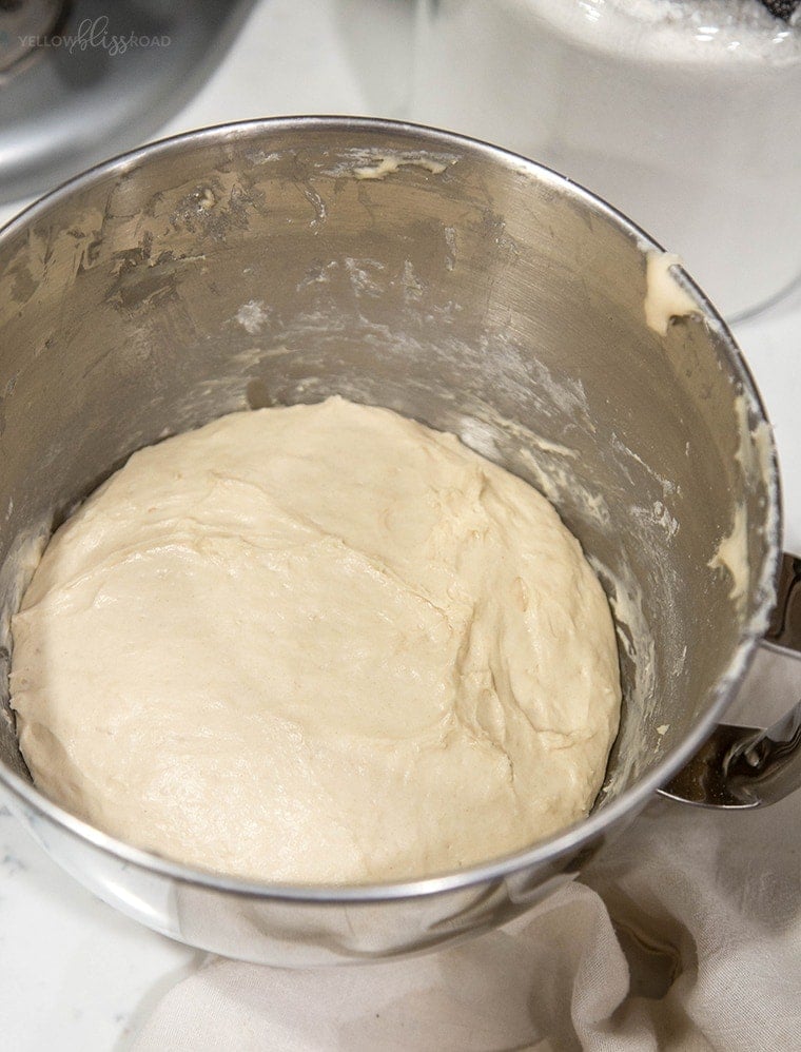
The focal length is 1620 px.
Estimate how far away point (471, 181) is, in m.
0.475
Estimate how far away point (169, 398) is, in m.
0.539
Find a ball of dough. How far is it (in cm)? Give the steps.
Pixel: (315, 655)
Endpoints: (16, 638), (614, 667)
Size in the image = √((614 - 16)² + (667 - 638)²) = 599 px
Actual size ≈ 18.5 cm
Distance = focal length × actual size / size in the image = 1620 × 18.5 / 599 = 50.0 cm
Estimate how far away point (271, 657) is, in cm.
49.6
